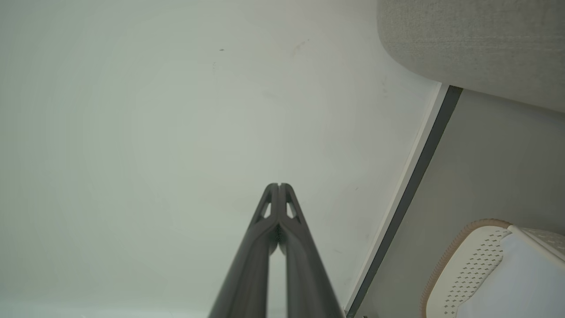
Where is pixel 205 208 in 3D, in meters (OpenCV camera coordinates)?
(-0.226, 0.099, 0.663)

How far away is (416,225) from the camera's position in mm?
666

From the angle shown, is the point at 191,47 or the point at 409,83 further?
the point at 409,83

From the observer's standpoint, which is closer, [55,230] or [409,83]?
[409,83]

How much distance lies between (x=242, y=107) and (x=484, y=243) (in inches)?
21.72

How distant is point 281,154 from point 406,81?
35.6 cm

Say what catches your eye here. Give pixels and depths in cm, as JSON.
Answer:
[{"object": "basket", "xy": [468, 265], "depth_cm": 37.5}]

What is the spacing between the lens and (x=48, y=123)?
50.7 cm

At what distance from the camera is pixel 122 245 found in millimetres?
714

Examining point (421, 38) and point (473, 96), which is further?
point (473, 96)

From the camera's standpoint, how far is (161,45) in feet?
1.483

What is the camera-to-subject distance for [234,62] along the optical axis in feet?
1.563

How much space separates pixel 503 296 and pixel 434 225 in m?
0.255

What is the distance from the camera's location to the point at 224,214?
2.221 feet

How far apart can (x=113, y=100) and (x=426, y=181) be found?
85.7 centimetres

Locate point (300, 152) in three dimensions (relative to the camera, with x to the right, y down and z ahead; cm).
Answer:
(5.8, -6.4, 59.0)

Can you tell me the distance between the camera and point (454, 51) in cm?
20.4

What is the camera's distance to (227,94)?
1.667ft
